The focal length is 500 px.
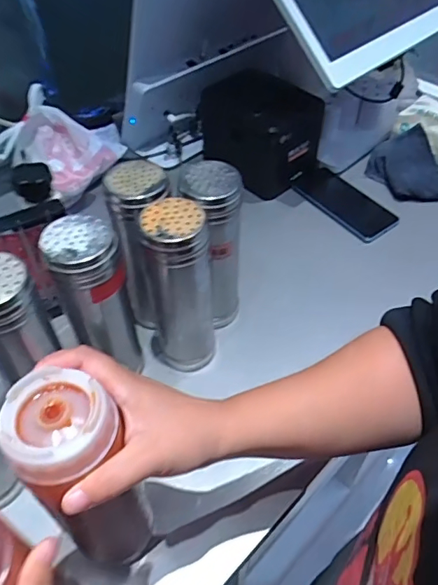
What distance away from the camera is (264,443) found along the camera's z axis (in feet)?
1.14

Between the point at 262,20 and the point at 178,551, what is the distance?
2.379 feet

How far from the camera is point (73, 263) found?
415 millimetres

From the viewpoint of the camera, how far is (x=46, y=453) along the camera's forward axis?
0.28m

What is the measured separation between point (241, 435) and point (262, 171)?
0.48m

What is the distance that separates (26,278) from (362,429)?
28.4cm

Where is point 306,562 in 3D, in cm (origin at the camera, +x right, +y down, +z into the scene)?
(19.9, 61.3, 112.7)

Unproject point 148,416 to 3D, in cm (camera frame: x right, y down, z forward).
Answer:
(-4.4, 7.9, 32.0)

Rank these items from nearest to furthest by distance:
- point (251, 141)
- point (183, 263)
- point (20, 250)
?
point (183, 263) → point (20, 250) → point (251, 141)

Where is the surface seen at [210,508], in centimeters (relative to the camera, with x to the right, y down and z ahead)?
(-0.7, 20.4, 47.5)

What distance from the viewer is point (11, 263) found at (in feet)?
1.35

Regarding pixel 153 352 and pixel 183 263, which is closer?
pixel 183 263

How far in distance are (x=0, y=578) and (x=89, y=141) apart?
24.69 inches

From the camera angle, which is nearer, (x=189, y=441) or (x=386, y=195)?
(x=189, y=441)

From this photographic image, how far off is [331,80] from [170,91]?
264 millimetres

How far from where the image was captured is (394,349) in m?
0.37

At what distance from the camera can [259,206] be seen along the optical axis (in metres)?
0.76

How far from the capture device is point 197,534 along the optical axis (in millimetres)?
465

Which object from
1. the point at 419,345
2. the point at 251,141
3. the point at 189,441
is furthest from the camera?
the point at 251,141

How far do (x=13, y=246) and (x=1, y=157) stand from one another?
273 millimetres

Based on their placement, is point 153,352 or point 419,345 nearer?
point 419,345

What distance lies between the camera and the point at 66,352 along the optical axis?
1.079 feet

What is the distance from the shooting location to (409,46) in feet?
2.30
